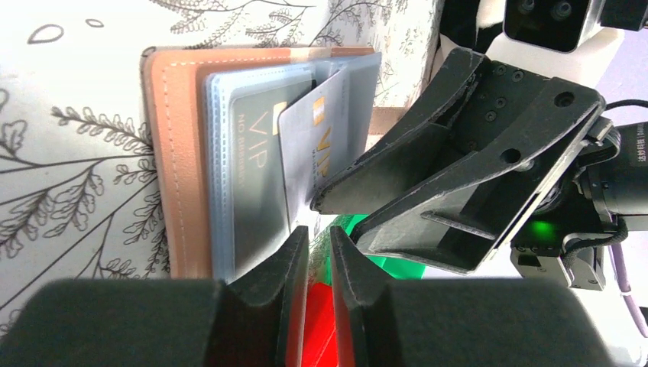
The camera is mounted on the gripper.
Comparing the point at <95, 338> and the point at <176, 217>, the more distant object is the point at <176, 217>.
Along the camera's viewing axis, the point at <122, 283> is 3 centimetres out.
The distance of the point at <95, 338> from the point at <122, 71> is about 6 centimetres.
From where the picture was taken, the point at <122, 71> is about 7 centimetres away.
